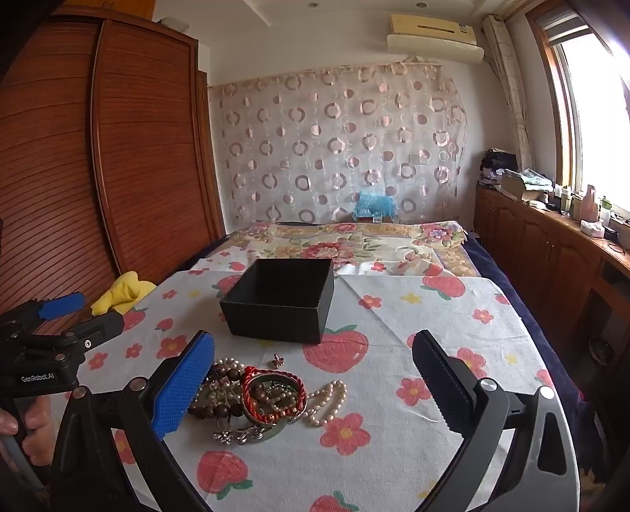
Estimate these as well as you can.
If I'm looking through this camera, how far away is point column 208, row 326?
Around 33.4 centimetres.
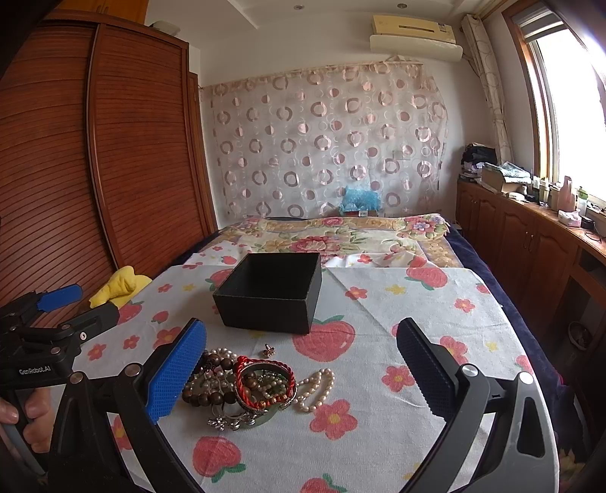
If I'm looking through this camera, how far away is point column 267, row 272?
Around 39.9 centimetres.
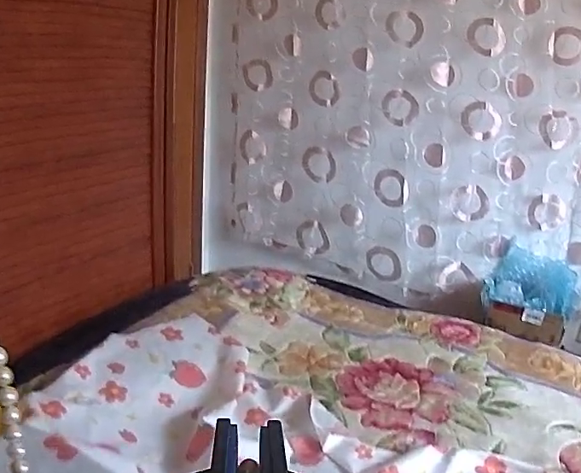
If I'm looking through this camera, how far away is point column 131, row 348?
Around 104.9 centimetres.
